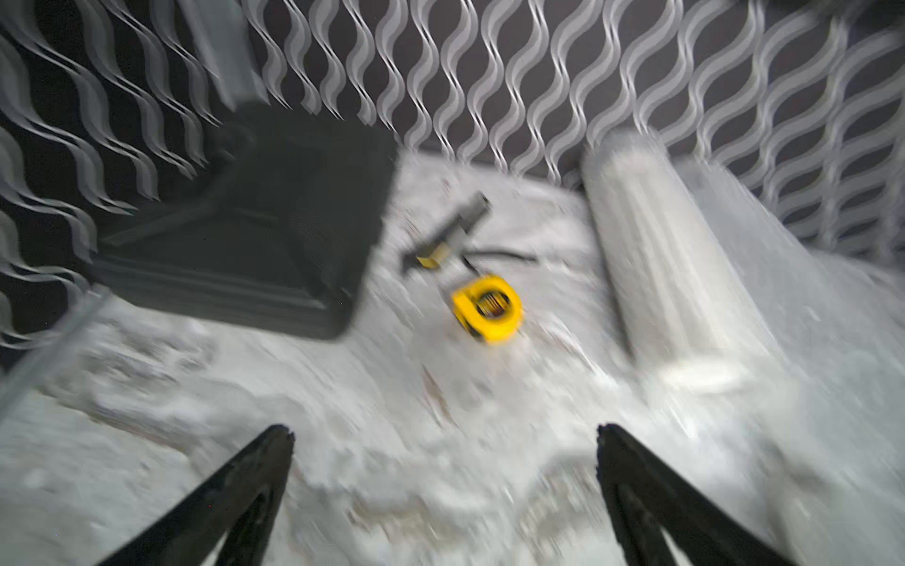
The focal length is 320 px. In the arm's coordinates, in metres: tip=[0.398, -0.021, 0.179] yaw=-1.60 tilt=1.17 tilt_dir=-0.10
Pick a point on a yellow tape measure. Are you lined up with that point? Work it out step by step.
Yellow tape measure: at (485, 301)
Spot straight below the gripper: (410, 507)
Offset right in the image ~ 0.058 m
Offset up in the image ~ 0.148 m
Image right, in the arm's axes = (cos(yaw), sin(yaw)) = (cos(-1.60), sin(-1.60)) = (-0.029, -1.000)
Image up, in the arm's axes = (-sin(yaw), cos(yaw)) = (1.000, -0.029)
Move = offset right * image right + offset up * image up = 0.058 * (-0.029, -1.000) + 0.148 * (1.000, -0.029) = (0.146, -0.062) m
New position = tip + move = (0.398, -0.021) + (0.146, -0.062) = (0.544, -0.083) m
Length of the move = sqrt(0.146**2 + (-0.062)**2) = 0.159 m
Lined up (within 0.02 m)? 0.159 >= 0.02, so no
